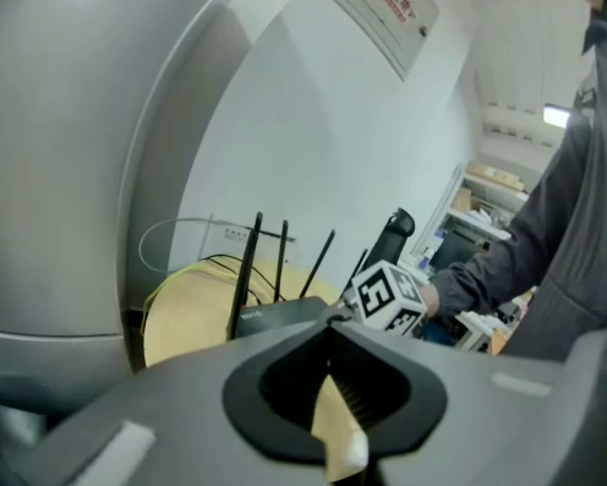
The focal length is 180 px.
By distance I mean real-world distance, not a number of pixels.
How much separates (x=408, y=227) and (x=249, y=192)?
3.315ft

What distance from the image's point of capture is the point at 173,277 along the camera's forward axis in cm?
36.5

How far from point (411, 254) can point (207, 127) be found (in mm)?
1762

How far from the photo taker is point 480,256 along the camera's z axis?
21.6 centimetres

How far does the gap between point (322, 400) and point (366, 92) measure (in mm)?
825

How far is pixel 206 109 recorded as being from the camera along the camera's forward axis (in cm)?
37.3

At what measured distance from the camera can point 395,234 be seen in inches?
43.93

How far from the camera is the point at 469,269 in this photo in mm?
218

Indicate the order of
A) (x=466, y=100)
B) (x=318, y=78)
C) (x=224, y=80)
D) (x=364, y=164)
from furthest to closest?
1. (x=466, y=100)
2. (x=364, y=164)
3. (x=318, y=78)
4. (x=224, y=80)

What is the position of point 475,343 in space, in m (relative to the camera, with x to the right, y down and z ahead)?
(1.193, 0.736, 0.891)

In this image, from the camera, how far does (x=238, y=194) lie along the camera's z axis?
1.692 ft

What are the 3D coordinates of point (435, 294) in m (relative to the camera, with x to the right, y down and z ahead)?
(0.199, 0.081, 0.236)

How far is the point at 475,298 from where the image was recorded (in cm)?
21.1

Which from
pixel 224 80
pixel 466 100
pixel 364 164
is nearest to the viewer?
pixel 224 80

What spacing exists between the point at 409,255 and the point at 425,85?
1.373 metres

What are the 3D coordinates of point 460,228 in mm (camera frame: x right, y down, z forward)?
(1684, -153, 1574)

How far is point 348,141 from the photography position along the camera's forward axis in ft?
1.845

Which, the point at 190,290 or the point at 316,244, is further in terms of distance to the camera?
the point at 316,244

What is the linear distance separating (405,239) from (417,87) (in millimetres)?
958

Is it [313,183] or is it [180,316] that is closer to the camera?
[180,316]

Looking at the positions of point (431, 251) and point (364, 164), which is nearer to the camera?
point (364, 164)

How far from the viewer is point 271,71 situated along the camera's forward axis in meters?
0.375

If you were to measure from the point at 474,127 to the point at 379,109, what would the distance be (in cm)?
162.5
